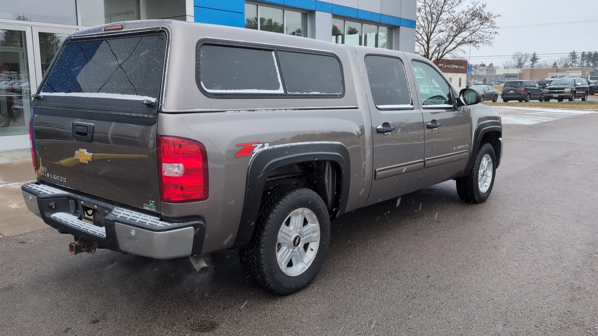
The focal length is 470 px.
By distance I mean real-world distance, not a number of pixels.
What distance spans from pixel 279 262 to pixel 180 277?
0.95 m

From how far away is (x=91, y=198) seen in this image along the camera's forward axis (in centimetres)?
326

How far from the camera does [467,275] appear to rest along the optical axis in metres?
3.89

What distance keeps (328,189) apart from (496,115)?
341cm

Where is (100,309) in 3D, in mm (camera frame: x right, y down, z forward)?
(-1387, 989, 3266)

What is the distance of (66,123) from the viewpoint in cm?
329

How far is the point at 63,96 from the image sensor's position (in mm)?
3426

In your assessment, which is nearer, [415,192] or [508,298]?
[508,298]

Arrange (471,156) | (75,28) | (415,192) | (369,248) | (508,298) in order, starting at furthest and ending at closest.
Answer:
(75,28), (415,192), (471,156), (369,248), (508,298)

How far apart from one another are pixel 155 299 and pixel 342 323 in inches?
54.3

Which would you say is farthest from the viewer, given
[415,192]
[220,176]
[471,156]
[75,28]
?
[75,28]

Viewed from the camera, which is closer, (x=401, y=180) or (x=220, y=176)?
(x=220, y=176)

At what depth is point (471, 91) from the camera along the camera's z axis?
5.42 m

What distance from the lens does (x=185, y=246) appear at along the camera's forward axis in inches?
112

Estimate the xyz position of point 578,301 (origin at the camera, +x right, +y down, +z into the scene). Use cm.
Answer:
(205, 98, 344)

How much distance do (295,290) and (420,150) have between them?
2050mm

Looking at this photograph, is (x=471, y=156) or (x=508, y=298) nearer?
(x=508, y=298)

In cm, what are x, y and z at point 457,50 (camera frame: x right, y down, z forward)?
(1093, -813, 3231)

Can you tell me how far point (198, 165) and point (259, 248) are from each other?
0.78m

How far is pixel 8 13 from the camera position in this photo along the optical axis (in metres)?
9.59

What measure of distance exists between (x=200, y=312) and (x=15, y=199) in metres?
4.00

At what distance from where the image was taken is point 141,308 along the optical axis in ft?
10.8

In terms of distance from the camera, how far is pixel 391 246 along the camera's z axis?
4598 millimetres
